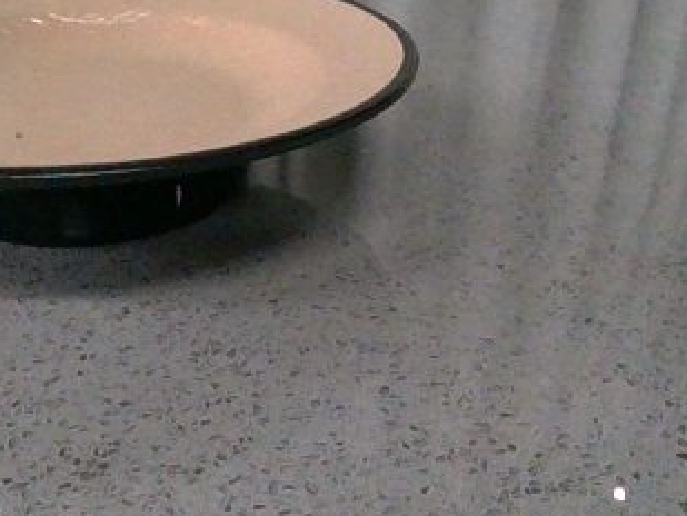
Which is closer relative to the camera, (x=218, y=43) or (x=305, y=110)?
(x=305, y=110)

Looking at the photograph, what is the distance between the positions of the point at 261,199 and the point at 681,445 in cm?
15.7

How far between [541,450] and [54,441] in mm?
106

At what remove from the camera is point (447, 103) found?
40.0 cm

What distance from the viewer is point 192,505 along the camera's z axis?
0.173 meters

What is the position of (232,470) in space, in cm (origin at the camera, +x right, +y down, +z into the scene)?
(-2.3, 4.5, 18.3)

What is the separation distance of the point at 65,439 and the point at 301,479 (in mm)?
53

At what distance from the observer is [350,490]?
0.591ft

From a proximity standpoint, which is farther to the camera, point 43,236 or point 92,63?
point 92,63

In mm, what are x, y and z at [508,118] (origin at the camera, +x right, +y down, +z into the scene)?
(69, -59, 384)

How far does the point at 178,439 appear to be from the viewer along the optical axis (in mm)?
191

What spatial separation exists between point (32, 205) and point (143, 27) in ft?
0.444

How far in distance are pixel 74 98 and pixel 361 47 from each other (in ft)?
0.357

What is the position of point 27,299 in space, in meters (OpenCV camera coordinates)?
(-0.087, 0.011, 0.237)

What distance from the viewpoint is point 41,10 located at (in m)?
0.356

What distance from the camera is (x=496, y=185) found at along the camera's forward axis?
0.323 meters

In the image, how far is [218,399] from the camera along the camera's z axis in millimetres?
204

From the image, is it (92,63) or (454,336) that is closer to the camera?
(454,336)

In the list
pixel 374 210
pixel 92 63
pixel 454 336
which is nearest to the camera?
pixel 454 336

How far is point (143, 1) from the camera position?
36.9cm

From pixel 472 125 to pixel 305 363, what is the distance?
18.8 centimetres

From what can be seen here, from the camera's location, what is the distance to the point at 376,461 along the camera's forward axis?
0.619 ft

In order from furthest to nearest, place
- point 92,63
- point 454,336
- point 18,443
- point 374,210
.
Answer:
1. point 92,63
2. point 374,210
3. point 454,336
4. point 18,443
